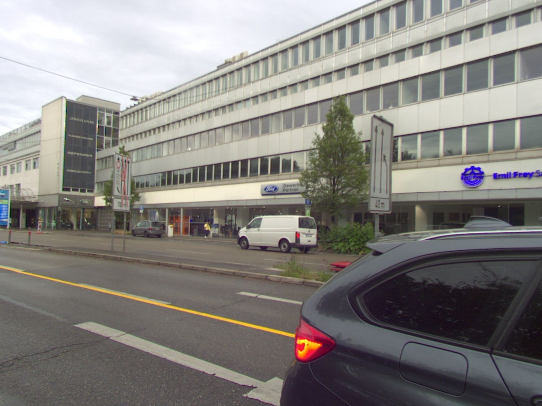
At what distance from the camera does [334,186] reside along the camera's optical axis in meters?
26.0

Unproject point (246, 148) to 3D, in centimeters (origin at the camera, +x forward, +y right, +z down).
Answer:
(3633, -229, -473)

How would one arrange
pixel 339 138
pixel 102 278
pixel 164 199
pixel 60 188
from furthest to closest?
pixel 60 188, pixel 164 199, pixel 339 138, pixel 102 278

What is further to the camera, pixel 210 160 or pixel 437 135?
pixel 210 160

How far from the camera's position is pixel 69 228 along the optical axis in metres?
56.7

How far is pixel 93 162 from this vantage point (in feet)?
193

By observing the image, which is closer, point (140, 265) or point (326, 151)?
point (140, 265)

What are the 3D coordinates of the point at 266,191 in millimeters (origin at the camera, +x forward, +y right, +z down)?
(33864, -489, -956)

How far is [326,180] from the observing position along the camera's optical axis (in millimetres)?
26254

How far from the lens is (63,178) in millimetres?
55544

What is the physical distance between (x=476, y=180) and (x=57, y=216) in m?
52.1

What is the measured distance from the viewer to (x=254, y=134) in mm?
40814

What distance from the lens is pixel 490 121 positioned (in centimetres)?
2350

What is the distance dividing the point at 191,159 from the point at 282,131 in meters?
12.6

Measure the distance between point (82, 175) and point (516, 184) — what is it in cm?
5382

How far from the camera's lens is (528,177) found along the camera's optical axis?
22061mm

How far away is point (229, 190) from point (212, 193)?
8.24 feet

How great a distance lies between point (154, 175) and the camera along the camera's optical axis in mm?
47288

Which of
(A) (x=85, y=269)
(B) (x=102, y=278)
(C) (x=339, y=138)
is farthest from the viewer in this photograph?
(C) (x=339, y=138)

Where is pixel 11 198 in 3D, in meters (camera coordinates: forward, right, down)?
(58.44, -40.49, -0.79)

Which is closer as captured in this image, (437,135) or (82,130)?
(437,135)

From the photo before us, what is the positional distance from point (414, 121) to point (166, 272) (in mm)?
20466

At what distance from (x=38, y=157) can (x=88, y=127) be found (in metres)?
11.3
